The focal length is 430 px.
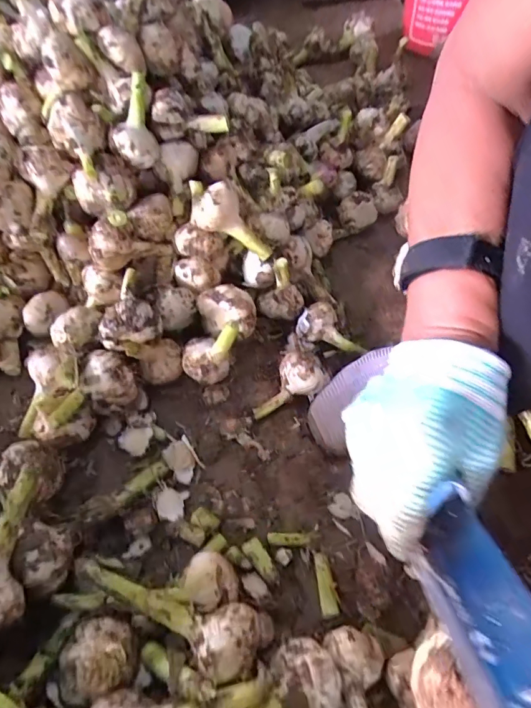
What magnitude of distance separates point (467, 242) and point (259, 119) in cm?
40.6

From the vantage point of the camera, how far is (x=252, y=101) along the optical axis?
1.777ft

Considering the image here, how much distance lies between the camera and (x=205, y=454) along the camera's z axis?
0.42 meters

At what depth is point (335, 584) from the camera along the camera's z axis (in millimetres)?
356

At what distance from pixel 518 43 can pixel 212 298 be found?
312 millimetres

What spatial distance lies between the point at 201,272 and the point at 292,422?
18.8 centimetres

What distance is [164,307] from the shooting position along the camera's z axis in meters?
0.45

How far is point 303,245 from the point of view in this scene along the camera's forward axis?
514mm

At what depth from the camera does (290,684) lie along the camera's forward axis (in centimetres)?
28.4

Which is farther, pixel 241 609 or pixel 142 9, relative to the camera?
pixel 142 9

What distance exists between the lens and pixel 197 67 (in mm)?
535

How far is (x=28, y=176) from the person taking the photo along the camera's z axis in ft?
1.39

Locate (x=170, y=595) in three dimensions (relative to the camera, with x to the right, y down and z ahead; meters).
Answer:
(-0.071, 0.179, 0.322)

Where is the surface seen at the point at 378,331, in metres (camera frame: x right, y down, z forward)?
(0.137, -0.027, 0.524)

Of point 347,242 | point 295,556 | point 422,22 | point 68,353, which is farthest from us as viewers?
point 422,22

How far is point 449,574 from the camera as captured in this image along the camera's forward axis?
19.9 centimetres

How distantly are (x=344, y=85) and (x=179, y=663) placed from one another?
0.79m

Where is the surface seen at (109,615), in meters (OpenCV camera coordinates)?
(-0.115, 0.192, 0.320)

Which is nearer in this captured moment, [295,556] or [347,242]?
[295,556]

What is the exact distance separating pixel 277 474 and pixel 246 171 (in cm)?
36.3

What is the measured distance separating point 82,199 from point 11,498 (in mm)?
287

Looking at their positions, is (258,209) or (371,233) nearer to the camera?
(258,209)

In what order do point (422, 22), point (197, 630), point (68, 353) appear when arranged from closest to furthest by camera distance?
point (197, 630) < point (68, 353) < point (422, 22)
